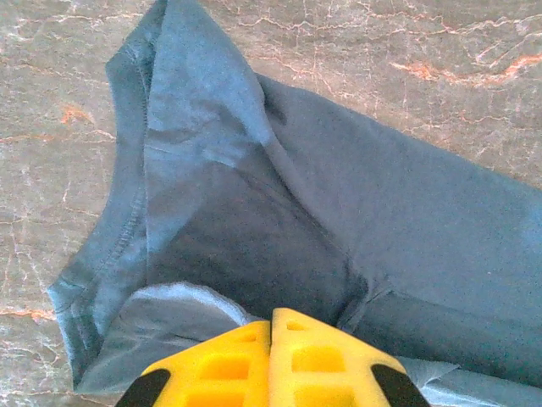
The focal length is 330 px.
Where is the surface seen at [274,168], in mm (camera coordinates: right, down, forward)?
(6, -25, 236)

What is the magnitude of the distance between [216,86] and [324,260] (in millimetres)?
155

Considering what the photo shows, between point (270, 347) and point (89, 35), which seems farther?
point (89, 35)

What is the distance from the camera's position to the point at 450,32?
23.5 centimetres

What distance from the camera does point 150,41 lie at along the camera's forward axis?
199 millimetres

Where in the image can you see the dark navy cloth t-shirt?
[406, 220]

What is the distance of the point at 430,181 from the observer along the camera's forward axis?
0.264m

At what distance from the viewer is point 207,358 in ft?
0.226

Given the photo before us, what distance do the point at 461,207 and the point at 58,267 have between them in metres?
0.317

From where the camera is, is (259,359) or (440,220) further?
(440,220)

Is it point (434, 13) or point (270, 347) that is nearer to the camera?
point (270, 347)

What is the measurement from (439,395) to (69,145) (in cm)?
32.3

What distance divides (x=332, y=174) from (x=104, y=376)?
223mm

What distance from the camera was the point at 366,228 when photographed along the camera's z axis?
26.7 centimetres

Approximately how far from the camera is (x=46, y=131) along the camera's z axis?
0.690 feet

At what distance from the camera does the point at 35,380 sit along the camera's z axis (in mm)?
257

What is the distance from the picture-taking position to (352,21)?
222 millimetres

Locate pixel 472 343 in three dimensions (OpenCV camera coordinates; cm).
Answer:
(19.8, 13.5, 31.9)
